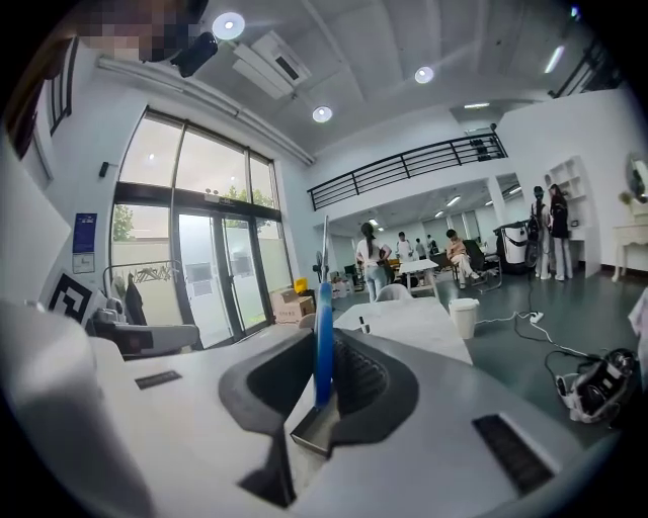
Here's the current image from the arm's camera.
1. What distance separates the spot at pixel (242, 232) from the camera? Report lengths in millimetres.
2892
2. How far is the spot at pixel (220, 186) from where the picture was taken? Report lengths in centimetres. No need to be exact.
259
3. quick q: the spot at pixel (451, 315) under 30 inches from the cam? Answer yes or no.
No.
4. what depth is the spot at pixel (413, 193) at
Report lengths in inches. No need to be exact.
130
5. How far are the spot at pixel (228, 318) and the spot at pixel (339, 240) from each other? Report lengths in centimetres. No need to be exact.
517
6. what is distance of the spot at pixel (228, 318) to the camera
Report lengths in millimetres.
2255
